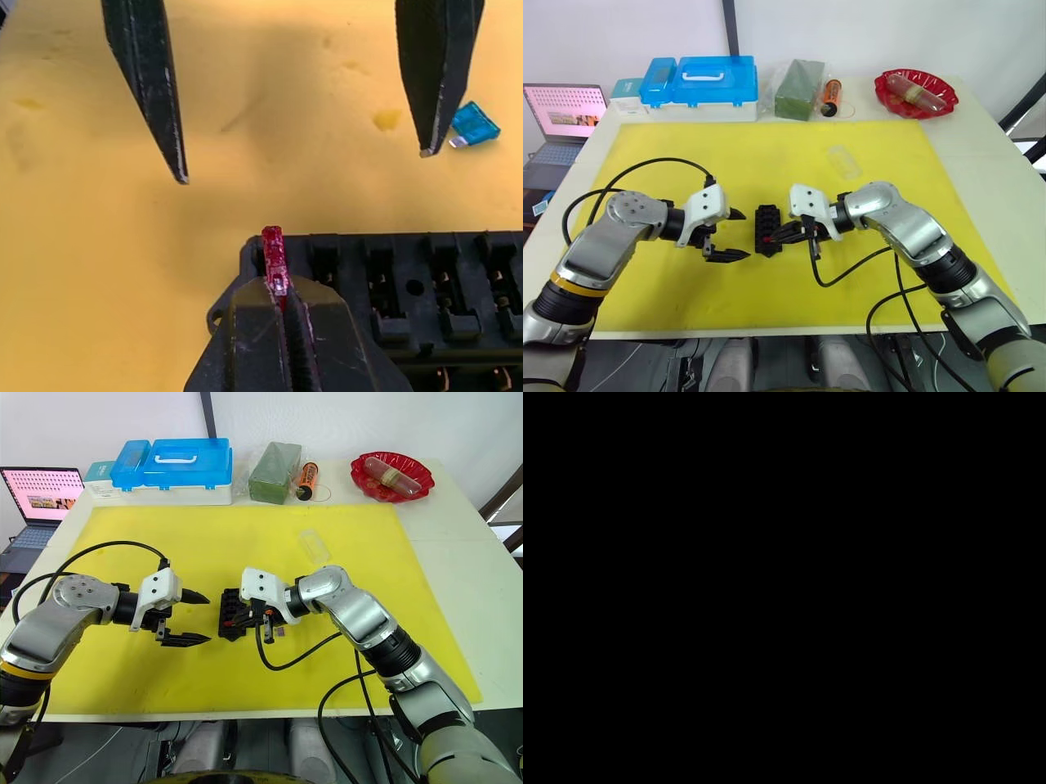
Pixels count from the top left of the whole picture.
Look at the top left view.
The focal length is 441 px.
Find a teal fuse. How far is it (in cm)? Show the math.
Position in the image: (473, 123)
Edge pixels: (453, 146), (486, 115)
Span in pixels = sqrt((486 - 453)^2 + (146 - 115)^2) = 45 px
Physical span ≈ 1.8 cm
Distance from the camera = focal length * physical span / span in pixels = 441 * 1.8 / 45 = 17.6 cm
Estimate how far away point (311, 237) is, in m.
0.13
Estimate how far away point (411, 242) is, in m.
0.13
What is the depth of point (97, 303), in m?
0.14
